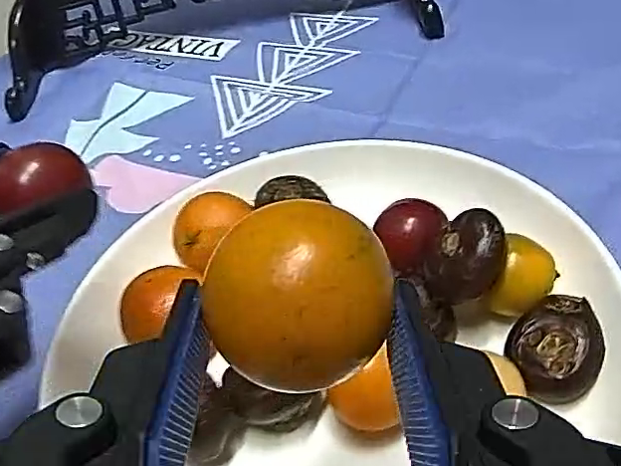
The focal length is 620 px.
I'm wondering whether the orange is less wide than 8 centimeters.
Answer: yes
